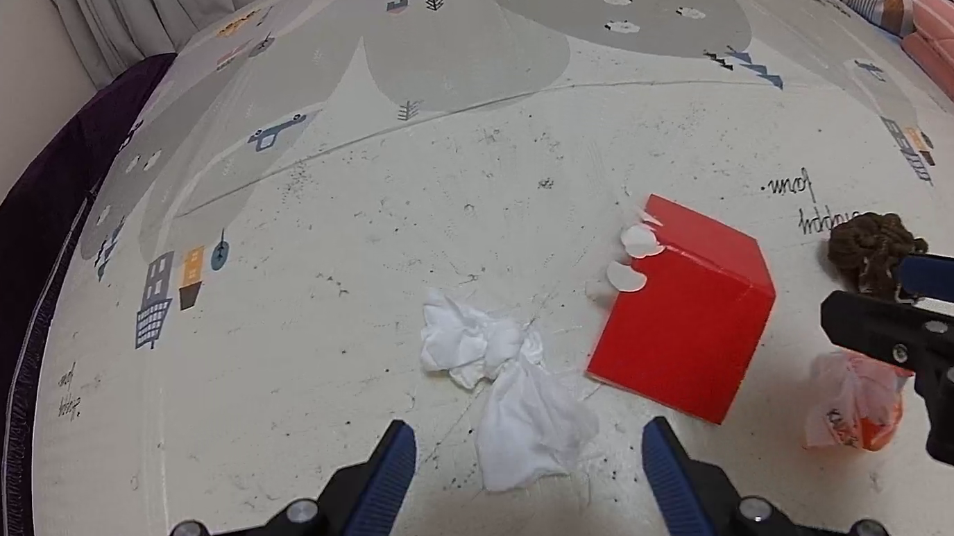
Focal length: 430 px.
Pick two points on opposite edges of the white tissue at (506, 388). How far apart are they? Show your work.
True size ≈ 10.6 cm
Endpoints: (464, 305), (550, 473)
Size in pixels = √((550 - 464)² + (473 - 305)²) = 189 px
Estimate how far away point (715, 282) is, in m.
0.221
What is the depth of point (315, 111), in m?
0.375
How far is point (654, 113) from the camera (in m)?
0.328
